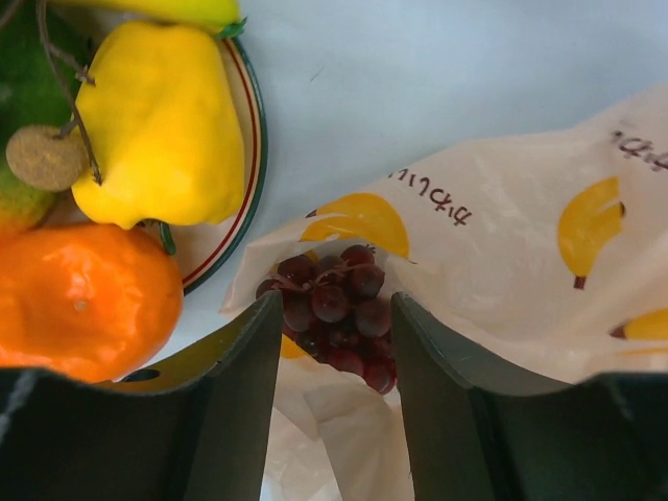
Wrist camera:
Looking through the camera, the plate at (257, 136) is about 0.21 m away.
The surface at (195, 294) sits 0.25 m from the camera.
The camera depth at the surface at (189, 208) is 0.17 m.
From the camera's viewpoint, the closer of the surface at (108, 116) and the surface at (498, 103) is the surface at (108, 116).
Seen from the camera, the surface at (78, 282) lies at a depth of 0.17 m.
The estimated distance from the surface at (498, 103) to the plate at (257, 136) is 0.17 m.
In this image, the depth of the surface at (444, 140) is roughly 0.27 m.
